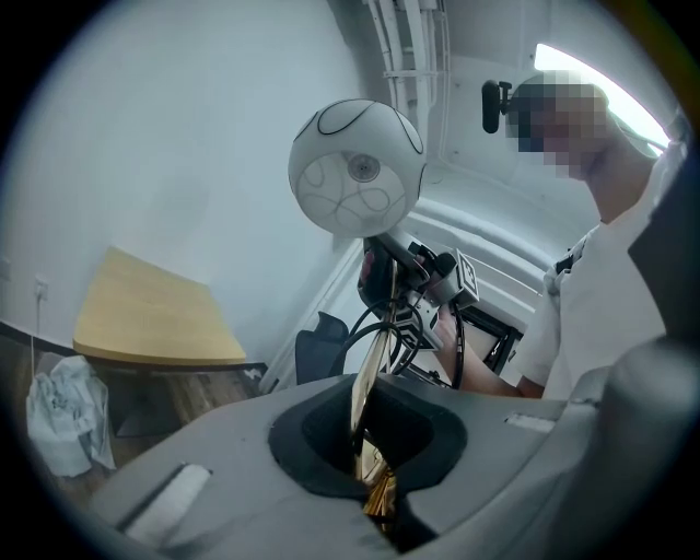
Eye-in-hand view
> How far away from the viewer does pixel (310, 258) sit? No need to be exact. Don't use digits.
One hundred fifty-eight centimetres.
> what is distance of pixel (290, 338) to the camera
No need to be exact. Don't use digits.
One hundred thirty-three centimetres.
> distance from camera to pixel (343, 273)? No need to be exact. Don't use digits.
One hundred forty-five centimetres.
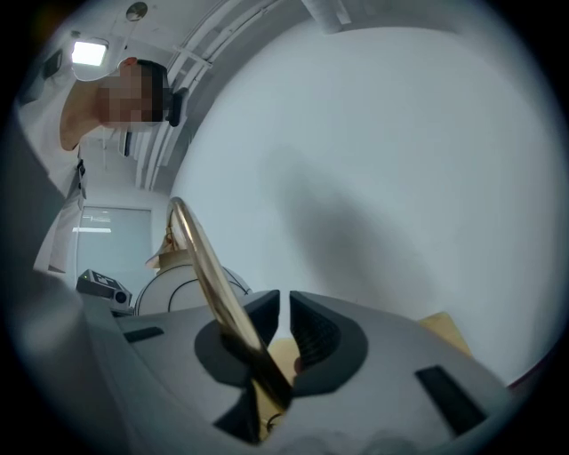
> How far away from the viewer does pixel (315, 117) sit? No need to be exact. Don't use digits.
Forty-one centimetres.
> what is distance of pixel (360, 117) to the camera
No need to be exact. Don't use digits.
Thirty-two centimetres.
> distance from camera to pixel (288, 118)? No need to be exact. Don't use digits.
Forty-eight centimetres.
